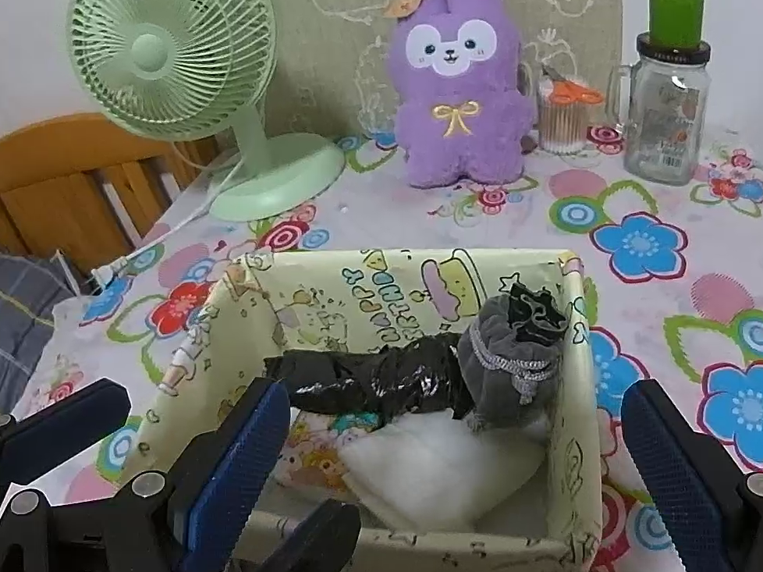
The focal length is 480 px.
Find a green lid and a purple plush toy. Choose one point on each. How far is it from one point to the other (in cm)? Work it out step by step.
Green lid: at (676, 15), depth ~ 35.0 cm
Purple plush toy: at (464, 117), depth ~ 44.1 cm
Gap in the image plane ~ 20.1 cm
Depth gap = 44.1 - 35.0 = 9.1 cm
Straight-line distance = sqrt(gap in the image plane**2 + depth gap**2) = sqrt(20.1**2 + 9.1**2) = 22.1 cm
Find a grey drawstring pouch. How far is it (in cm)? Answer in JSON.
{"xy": [507, 374], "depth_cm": 20.7}
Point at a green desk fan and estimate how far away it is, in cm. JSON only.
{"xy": [169, 12], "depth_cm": 29.9}
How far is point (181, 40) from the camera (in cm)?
31.8
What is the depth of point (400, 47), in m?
0.457
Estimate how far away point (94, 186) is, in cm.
68.8
